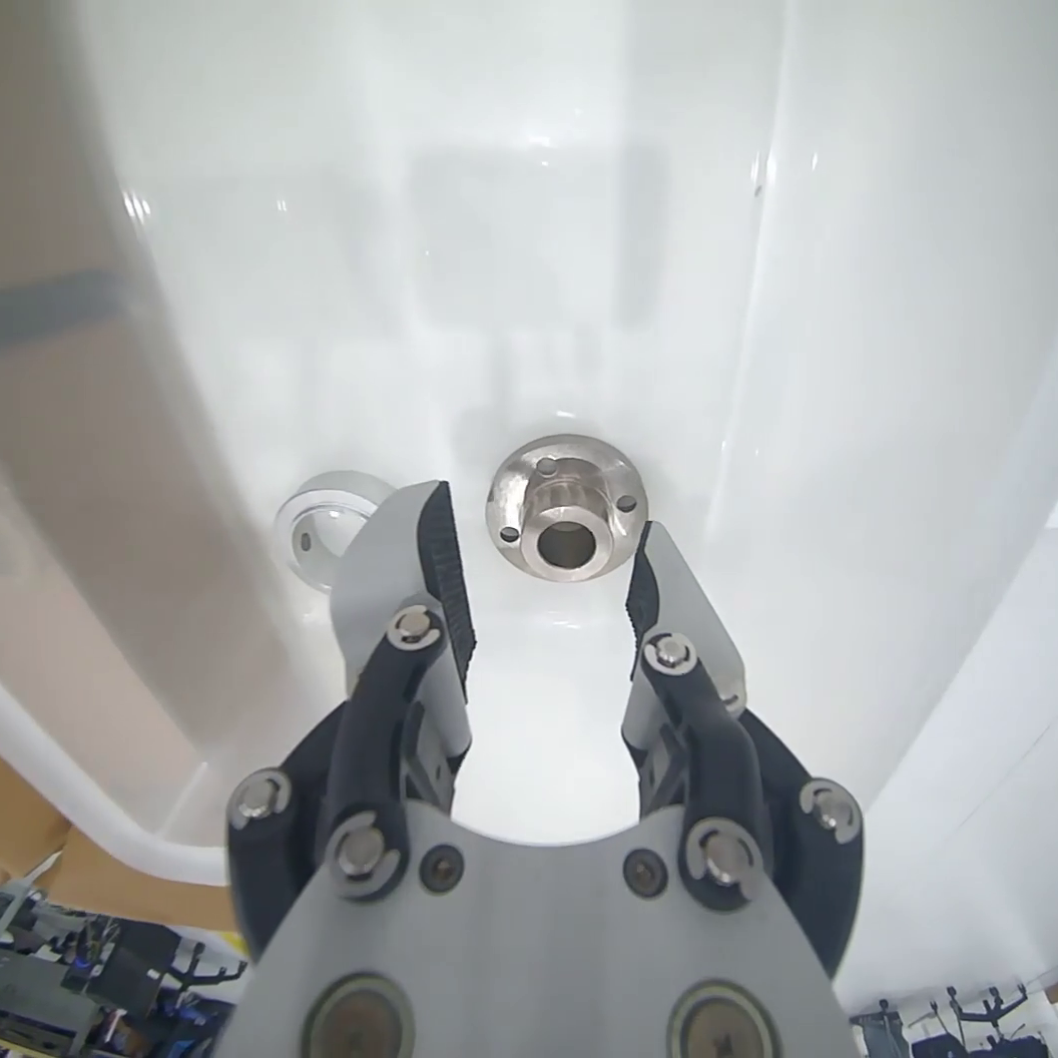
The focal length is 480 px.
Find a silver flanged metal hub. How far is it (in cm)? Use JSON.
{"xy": [564, 501], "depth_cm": 14.3}
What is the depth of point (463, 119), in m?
0.11
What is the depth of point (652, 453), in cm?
16.0
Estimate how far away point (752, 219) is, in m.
0.12
